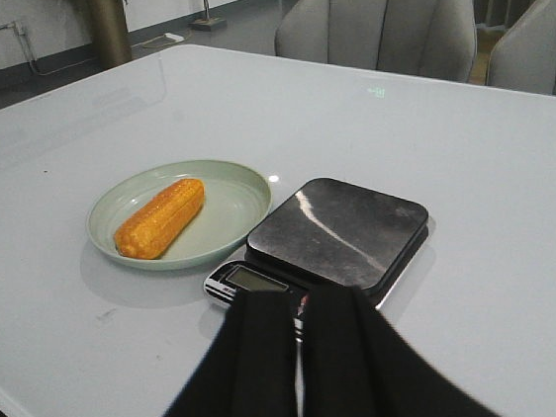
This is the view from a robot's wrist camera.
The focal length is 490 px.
**Which object lies further away from the lens, pixel <433, 167> or the scale near <340, 230>?**
pixel <433, 167>

**Which object lies further away from the lens, pixel <542, 351> or pixel <159, 82>?**
pixel <159, 82>

**Which object lies further away from the lens, pixel <147, 405> or pixel <273, 410>?**
pixel <147, 405>

**In this photo, does pixel <522, 48> lie less than 600 millimeters from the point the shot was taken from? True or false?**
False.

**Looking at this photo, what's the depth of pixel <167, 96>? I need it in millimeters. Just the number.**
893

